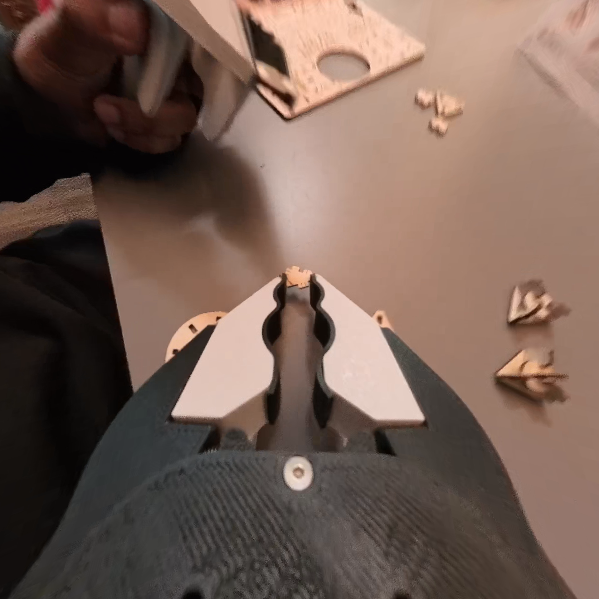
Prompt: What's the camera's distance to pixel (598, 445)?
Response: Maybe 14.6 centimetres.

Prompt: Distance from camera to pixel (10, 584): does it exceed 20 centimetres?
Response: No

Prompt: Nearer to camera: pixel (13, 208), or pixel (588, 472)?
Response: Pixel (588, 472) sits closer.

